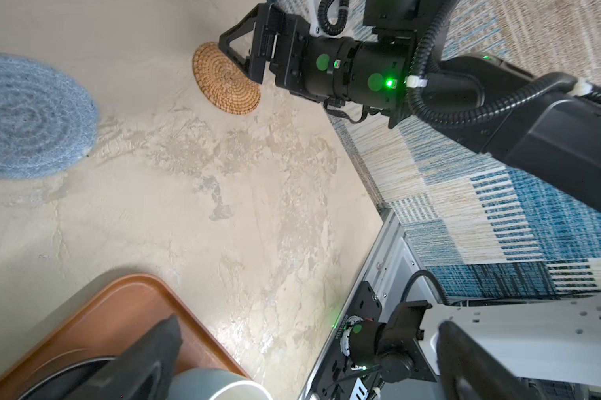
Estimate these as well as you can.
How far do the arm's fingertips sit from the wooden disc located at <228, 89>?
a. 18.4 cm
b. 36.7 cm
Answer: b
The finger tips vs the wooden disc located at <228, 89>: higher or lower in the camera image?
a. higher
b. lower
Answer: b
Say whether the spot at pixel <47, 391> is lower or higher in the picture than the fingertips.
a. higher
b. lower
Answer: b
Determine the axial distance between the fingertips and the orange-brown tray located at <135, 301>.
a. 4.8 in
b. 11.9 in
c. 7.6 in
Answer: a
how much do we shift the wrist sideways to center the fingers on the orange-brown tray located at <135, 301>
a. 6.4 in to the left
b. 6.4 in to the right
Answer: a
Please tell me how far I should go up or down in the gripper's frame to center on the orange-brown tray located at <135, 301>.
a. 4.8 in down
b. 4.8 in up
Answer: a
